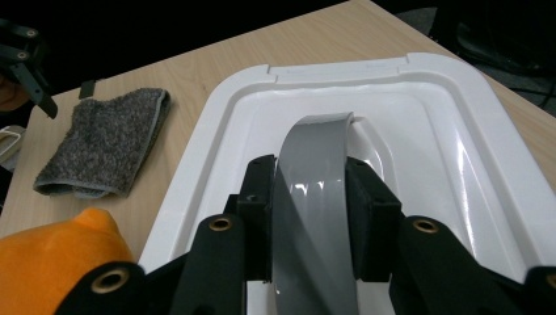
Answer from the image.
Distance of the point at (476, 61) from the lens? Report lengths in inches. About 56.1 in.
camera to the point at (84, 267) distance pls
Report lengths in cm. That's 17.9 cm.
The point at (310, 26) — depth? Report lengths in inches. The depth is 19.5 in.
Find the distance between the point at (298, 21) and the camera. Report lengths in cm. Roughly 51.3 cm from the viewpoint.
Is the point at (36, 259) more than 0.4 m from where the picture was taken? No.
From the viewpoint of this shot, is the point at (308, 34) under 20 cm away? No.
